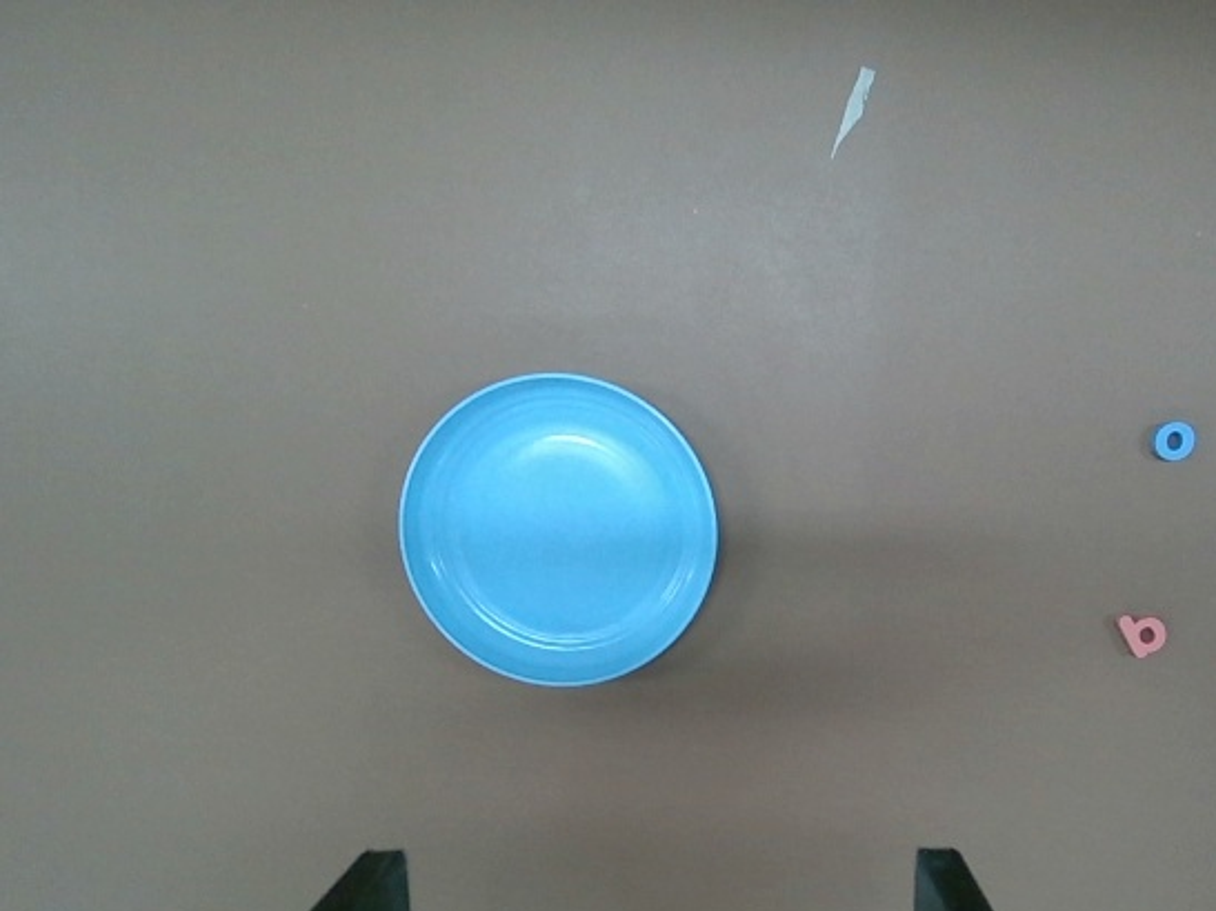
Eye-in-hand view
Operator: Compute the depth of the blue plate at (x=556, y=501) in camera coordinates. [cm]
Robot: Close to 54.6 cm.
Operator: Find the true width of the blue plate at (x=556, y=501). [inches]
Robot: About 7.7 in.
